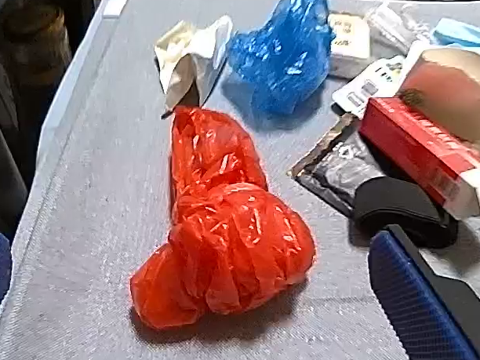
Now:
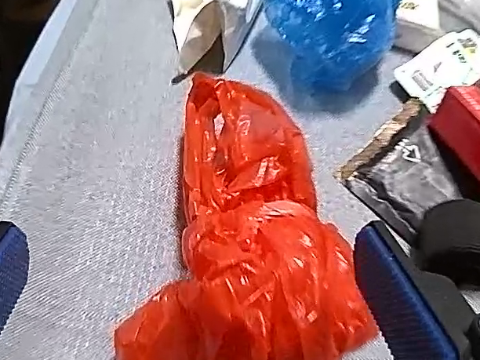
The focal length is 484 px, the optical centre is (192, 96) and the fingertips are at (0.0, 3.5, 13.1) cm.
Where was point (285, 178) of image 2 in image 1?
[241, 167]
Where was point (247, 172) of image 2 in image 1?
[214, 166]
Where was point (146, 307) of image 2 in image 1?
[150, 259]
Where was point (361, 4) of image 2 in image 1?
[295, 45]
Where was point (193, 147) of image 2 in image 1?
[177, 158]
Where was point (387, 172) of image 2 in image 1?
[327, 167]
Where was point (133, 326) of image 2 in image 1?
[142, 271]
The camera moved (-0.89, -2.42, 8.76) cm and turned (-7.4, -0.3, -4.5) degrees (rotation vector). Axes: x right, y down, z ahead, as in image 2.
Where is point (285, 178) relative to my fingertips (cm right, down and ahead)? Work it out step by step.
Same point in image 1: (241, 167)
Lens distortion: small
Without the rotation = (241, 167) rotated by (7.4, 0.3, 4.5) degrees = (240, 108)
Parallax in y = 108 - 178 = -70 px
Pixels from centre = 108 - 96 = 12 px
Depth = (focal length * move down - pixels from centre * move ahead) / parallax = (484 * (-2.42) - 12 * 8.76) / (-70) = (-1171.28 - 105.12) / (-70) = -1276.4 / (-70) = 18.2 cm
Right of the camera = (x - centre x) * depth / focal length = (285 - 192) * 18.2 / 484 = 3.5 cm
Down from the camera = (y - centre y) * depth / focal length = (178 - 96) * 18.2 / 484 = 3.1 cm
From the fingertips = (right, down, depth) - fingertips = (3.5, 3.1, 18.2) - (0.0, 3.5, 13.1) = (3.5, -0.4, 5.1) cm
Would closing now pinch that exact spot? no
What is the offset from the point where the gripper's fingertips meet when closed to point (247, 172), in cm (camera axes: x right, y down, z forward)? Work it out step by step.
Same point in image 1: (214, 166)
Lens distortion: small
Without the rotation = (214, 166) rotated by (7.4, 0.3, 4.5) degrees = (213, 105)
Parallax in y = 105 - 172 = -67 px
Pixels from centre = 105 - 96 = 9 px
Depth = (focal length * move down - pixels from centre * move ahead) / parallax = (484 * (-2.42) - 9 * 8.76) / (-67) = (-1171.28 - 78.84) / (-67) = -1250.12 / (-67) = 18.7 cm
Right of the camera = (x - centre x) * depth / focal length = (247 - 192) * 18.7 / 484 = 2.1 cm
Down from the camera = (y - centre y) * depth / focal length = (172 - 96) * 18.7 / 484 = 2.9 cm
From the fingertips = (right, down, depth) - fingertips = (2.1, 2.9, 18.7) - (0.0, 3.5, 13.1) = (2.1, -0.6, 5.6) cm
Would closing now pinch that exact spot? no
